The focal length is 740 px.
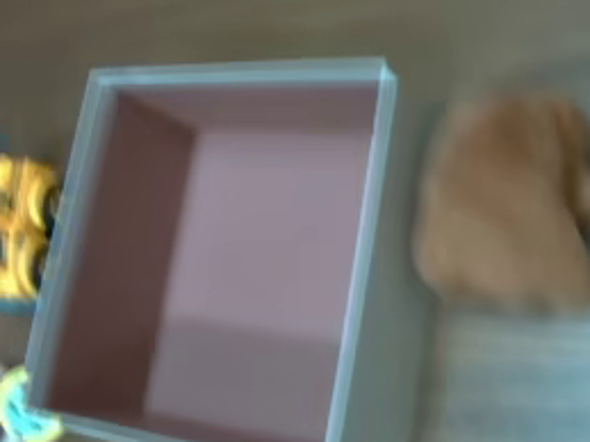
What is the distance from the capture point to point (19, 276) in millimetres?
529

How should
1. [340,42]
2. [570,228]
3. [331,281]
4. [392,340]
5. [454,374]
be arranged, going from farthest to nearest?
1. [340,42]
2. [331,281]
3. [454,374]
4. [392,340]
5. [570,228]

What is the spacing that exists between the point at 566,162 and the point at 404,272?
0.316ft

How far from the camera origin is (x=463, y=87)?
0.43 meters

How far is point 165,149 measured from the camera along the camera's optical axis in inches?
19.39

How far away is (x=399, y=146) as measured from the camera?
1.169 ft

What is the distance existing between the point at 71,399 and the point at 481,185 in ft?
0.88

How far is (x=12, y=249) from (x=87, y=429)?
0.561 ft

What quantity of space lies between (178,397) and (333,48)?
241 millimetres

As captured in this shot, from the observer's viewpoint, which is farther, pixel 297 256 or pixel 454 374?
pixel 297 256

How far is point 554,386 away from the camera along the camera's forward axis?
1.178 ft

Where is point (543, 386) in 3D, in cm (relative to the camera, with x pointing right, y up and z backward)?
(12.7, -8.5, -36.2)

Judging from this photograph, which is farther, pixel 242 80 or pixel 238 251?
pixel 238 251

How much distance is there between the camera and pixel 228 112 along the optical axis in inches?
18.22

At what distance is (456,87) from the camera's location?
0.43m

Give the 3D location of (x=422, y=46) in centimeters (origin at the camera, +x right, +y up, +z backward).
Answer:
(7.9, 10.6, -44.8)

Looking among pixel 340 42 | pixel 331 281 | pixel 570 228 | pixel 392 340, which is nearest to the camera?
pixel 570 228

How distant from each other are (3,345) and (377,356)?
335 mm

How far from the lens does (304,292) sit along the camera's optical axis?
448 mm

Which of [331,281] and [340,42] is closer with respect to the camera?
[331,281]

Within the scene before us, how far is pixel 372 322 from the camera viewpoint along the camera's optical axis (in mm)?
340

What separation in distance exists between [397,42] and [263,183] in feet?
0.40

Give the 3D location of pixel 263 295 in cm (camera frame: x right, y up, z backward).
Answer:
(-1.7, -4.6, -46.4)
